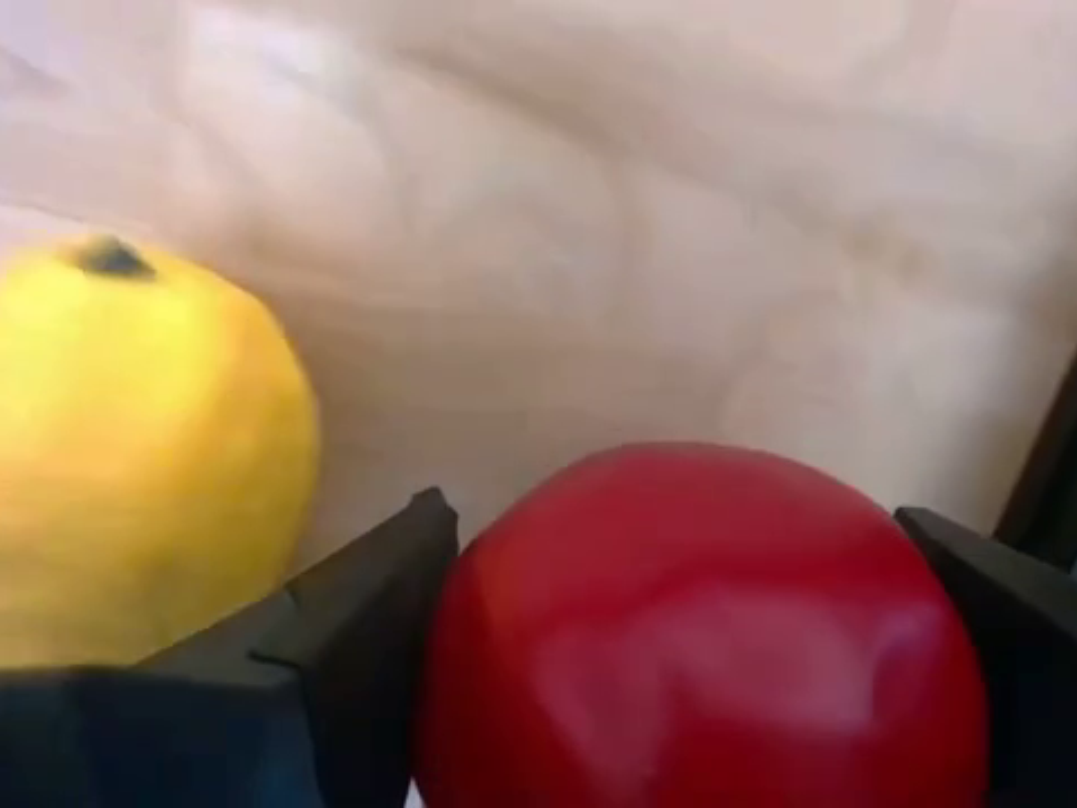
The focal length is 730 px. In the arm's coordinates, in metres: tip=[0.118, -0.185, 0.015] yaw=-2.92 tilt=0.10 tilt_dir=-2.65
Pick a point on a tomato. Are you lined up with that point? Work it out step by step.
Tomato: pixel (703, 618)
Spot straight below the gripper: (696, 529)
Offset right in the image ~ -0.007 m
Offset up in the image ~ 0.014 m (measured in the arm's xy plane; from this camera angle, the point appears below the landing spot)
Image right, in the arm's axes = (cos(yaw), sin(yaw)) = (cos(-2.92), sin(-2.92)) = (-0.976, -0.220)
Image up, in the arm's axes = (-sin(yaw), cos(yaw)) = (0.220, -0.976)
Move = offset right * image right + offset up * image up = -0.007 * (-0.976, -0.220) + 0.014 * (0.220, -0.976) = (0.010, -0.012) m
New position = tip + move = (0.118, -0.185) + (0.010, -0.012) = (0.128, -0.197) m
Distance to move = sqrt(0.010**2 + (-0.012)**2) = 0.016 m
Lined up (within 0.02 m)? 0.016 < 0.02, so yes
